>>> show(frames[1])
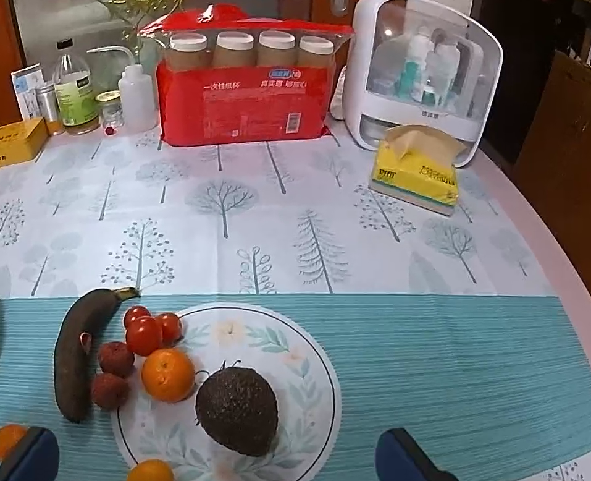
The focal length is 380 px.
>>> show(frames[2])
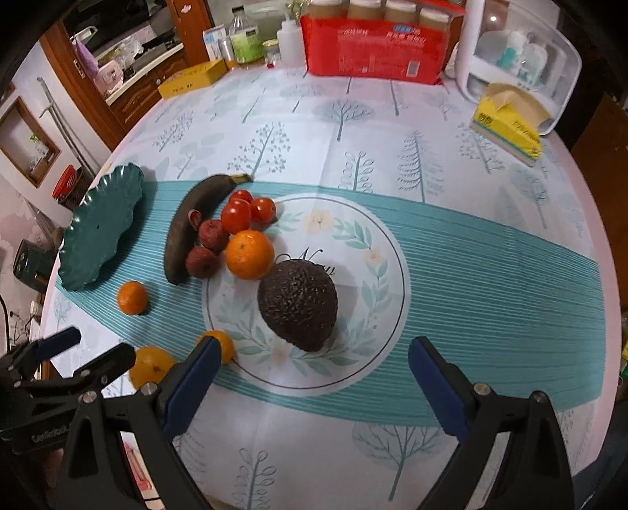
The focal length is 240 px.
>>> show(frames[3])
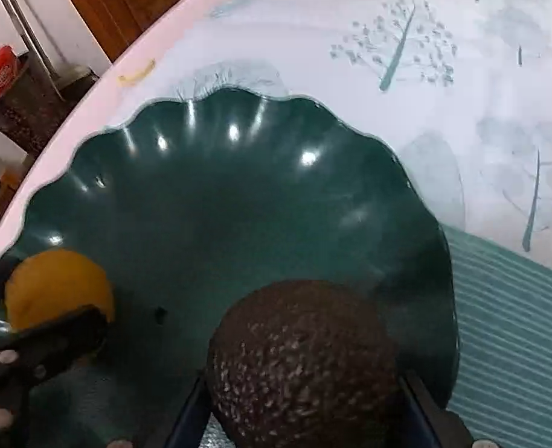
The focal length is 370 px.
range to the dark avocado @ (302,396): 8.0 centimeters
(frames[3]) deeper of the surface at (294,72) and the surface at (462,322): the surface at (294,72)
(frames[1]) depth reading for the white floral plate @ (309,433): 28.6 centimeters
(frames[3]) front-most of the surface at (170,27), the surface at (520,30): the surface at (520,30)
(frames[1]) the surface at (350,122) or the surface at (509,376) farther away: the surface at (350,122)
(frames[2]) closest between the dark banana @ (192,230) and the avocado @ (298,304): the avocado
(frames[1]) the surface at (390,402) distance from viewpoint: 31.7 centimeters
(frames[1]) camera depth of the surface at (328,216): 50.5 centimeters
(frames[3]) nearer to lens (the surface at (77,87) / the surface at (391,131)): the surface at (391,131)
